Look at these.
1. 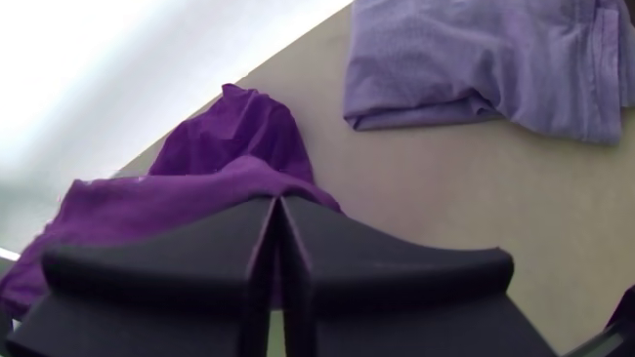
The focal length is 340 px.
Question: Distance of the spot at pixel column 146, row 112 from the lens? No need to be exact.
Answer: 50 centimetres

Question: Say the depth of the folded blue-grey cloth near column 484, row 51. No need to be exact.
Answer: 25 centimetres

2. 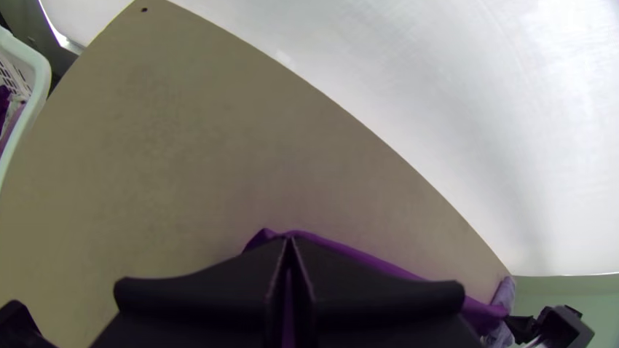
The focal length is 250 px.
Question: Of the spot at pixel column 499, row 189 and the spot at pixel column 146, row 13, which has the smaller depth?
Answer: the spot at pixel column 146, row 13

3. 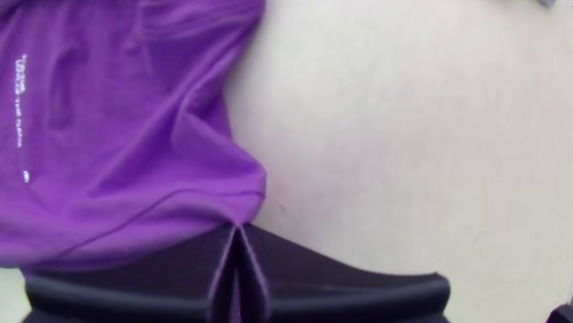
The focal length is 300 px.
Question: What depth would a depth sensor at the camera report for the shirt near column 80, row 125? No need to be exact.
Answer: 17 centimetres

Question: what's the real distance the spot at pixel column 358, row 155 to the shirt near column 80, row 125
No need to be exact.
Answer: 18 centimetres

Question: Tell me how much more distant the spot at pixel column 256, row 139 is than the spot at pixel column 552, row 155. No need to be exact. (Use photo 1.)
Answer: 10 centimetres

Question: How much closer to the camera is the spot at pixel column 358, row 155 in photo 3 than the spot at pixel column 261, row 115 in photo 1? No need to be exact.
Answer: 18 centimetres

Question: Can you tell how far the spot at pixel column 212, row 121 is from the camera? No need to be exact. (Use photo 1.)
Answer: 37 centimetres

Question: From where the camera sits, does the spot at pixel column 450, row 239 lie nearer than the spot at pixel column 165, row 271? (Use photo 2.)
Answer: nope

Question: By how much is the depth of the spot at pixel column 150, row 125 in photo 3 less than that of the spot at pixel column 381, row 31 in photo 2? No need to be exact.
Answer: 4 centimetres

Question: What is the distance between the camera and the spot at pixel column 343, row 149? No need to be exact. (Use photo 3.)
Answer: 17 centimetres

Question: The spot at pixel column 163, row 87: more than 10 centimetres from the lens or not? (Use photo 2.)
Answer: yep

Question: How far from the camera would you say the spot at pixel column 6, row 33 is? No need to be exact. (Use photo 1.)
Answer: 27 centimetres

